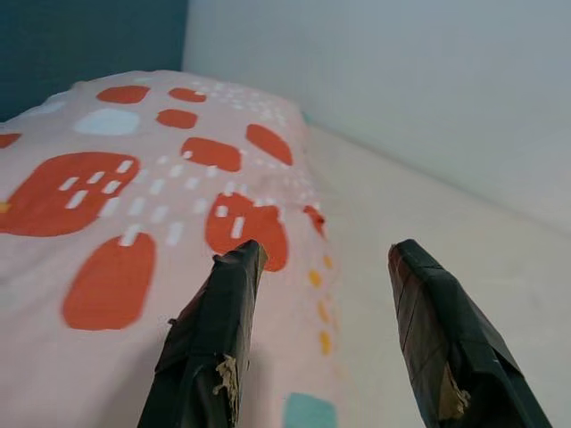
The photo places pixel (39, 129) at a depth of 29.4cm.
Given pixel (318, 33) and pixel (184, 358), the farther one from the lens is pixel (318, 33).
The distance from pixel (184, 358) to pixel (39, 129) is 30.6cm.
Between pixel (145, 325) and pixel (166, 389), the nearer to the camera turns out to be pixel (166, 389).
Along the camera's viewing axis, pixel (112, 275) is 20.0cm out.
